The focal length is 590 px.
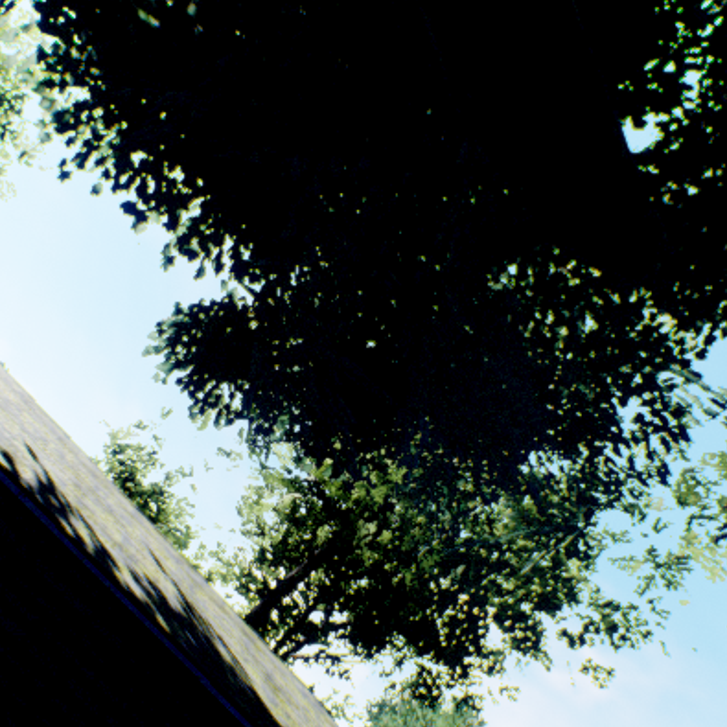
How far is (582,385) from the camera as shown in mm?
13943

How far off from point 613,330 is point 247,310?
6377mm

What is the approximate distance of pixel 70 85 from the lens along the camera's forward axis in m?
11.8

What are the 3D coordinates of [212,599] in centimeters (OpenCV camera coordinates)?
(-320, 500, 1163)

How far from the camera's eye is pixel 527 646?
68.3ft

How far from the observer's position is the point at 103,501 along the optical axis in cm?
975

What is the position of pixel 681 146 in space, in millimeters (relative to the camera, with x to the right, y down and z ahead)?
(4819, -3203, 9980)

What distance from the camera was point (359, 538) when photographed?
19817mm

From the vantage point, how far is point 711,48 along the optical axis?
35.1ft

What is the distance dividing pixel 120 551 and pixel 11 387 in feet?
17.4

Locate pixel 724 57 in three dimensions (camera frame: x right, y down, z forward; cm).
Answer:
(528, -439, 988)

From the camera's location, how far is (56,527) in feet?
20.6

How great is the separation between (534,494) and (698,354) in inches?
192

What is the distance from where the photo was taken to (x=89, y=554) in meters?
6.31

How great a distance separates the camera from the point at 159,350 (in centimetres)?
1069
